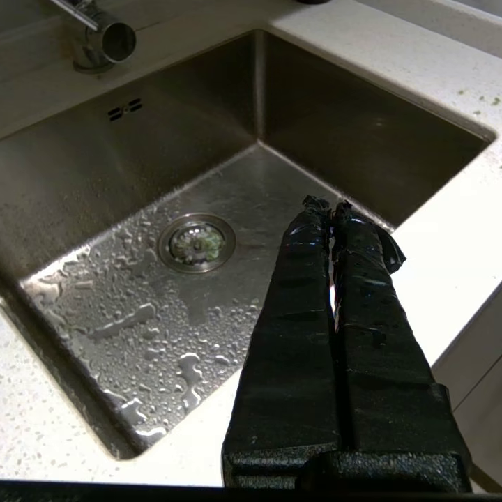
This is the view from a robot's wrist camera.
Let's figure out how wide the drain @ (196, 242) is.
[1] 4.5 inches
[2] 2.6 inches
[1] 4.5 inches

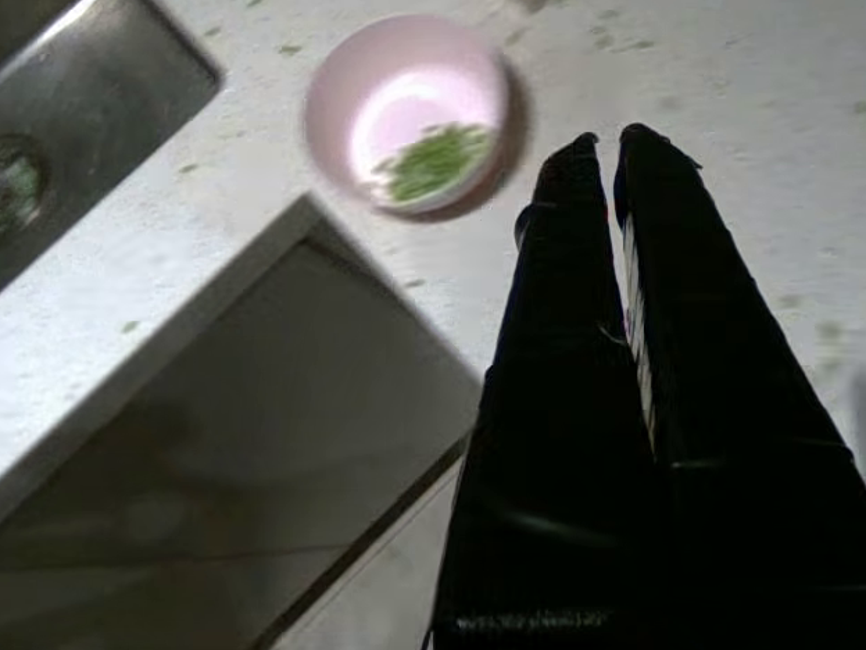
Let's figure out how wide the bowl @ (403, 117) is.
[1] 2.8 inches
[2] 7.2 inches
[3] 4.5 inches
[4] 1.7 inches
[3] 4.5 inches

